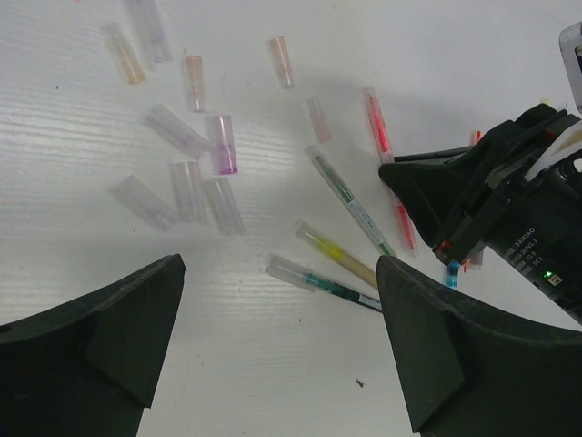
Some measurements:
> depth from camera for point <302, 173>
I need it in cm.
About 26.9 cm from the camera.
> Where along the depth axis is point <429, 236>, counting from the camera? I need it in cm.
Depth: 26.0 cm.
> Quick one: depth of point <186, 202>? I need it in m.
Its depth is about 0.236 m.
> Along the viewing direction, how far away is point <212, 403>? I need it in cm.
Roughly 26.1 cm from the viewpoint.
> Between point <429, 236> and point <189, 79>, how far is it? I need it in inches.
Roughly 7.8 in in a straight line.
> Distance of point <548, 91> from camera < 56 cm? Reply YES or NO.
YES
